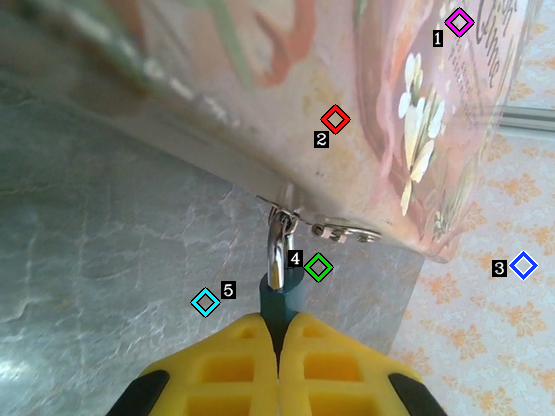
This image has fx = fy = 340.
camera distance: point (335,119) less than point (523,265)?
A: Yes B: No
A

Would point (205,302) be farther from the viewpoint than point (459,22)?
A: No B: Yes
B

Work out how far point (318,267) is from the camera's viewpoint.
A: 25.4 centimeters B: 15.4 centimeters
A

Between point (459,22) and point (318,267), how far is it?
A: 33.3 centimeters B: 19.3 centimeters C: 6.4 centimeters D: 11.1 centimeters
B

